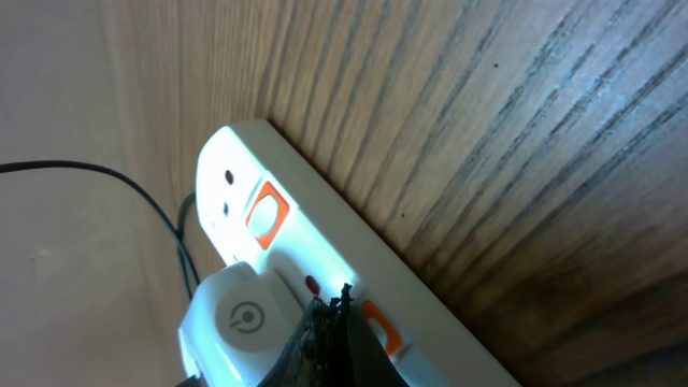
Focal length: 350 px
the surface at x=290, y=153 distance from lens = 13 cm
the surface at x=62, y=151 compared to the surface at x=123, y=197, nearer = The surface at x=62, y=151
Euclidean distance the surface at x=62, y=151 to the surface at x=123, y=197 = 11 cm
